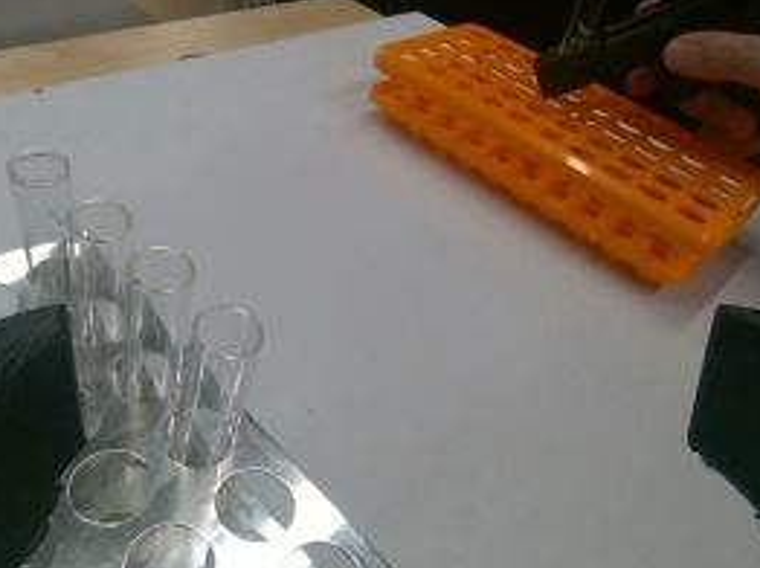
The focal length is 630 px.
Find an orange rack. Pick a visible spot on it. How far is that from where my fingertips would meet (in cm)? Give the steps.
Where the fingertips would meet: pixel (375, 351), depth ≈ 11.2 cm
Orange rack: pixel (607, 166), depth ≈ 35.8 cm
Forward = object depth − fingertip depth = 35.8 − 11.2 = 24.6 cm
Right of the fingertips ≈ 15.6 cm
Down from the fingertips ≈ -9.1 cm
Distance = √(forward² + right² + down²) = √(24.6² + 15.6² + (-9.1)²) = 30.5 cm
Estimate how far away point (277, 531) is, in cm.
14.2
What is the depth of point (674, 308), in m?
0.35
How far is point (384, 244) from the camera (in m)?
0.34
